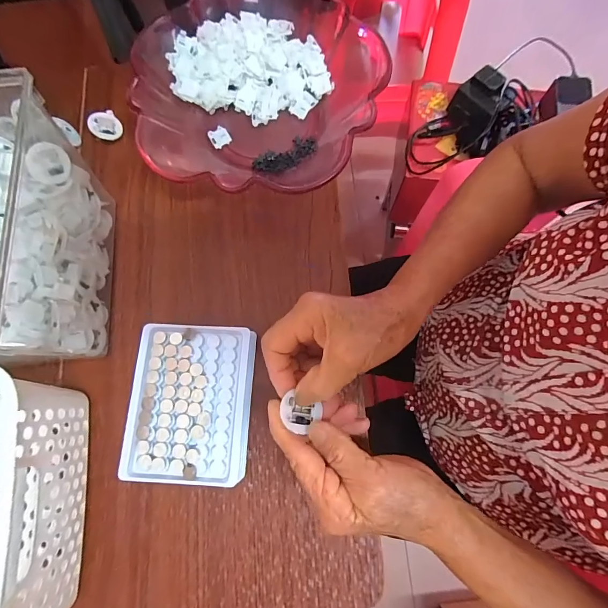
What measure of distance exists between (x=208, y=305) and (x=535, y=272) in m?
0.287

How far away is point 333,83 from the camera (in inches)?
15.53

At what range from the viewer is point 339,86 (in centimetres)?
39.1

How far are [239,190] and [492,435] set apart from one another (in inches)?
11.94

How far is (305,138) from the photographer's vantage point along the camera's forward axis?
39.1 cm

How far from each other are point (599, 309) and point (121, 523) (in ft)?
1.320

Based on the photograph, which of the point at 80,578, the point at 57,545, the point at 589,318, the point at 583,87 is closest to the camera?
the point at 589,318

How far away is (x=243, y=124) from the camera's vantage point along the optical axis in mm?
404

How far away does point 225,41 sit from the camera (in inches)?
15.31

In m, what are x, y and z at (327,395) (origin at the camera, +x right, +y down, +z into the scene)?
(0.016, 0.062, 0.245)

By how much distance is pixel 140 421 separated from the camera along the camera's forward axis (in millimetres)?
306

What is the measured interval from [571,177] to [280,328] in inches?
10.16

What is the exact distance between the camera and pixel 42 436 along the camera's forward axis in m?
0.264

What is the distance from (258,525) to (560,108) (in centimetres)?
69.5

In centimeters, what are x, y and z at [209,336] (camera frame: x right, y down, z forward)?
(-8.5, 3.0, 32.4)

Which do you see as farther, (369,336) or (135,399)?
(135,399)

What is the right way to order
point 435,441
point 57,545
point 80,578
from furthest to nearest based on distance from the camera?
point 435,441 → point 80,578 → point 57,545

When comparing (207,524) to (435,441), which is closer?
(207,524)

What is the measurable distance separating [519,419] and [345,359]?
144 mm

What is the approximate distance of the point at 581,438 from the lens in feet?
0.735

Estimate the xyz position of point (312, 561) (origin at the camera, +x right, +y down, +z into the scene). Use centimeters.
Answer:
(0.7, 21.8, 30.4)

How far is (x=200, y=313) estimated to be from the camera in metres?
0.365

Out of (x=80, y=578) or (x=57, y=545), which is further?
(x=80, y=578)
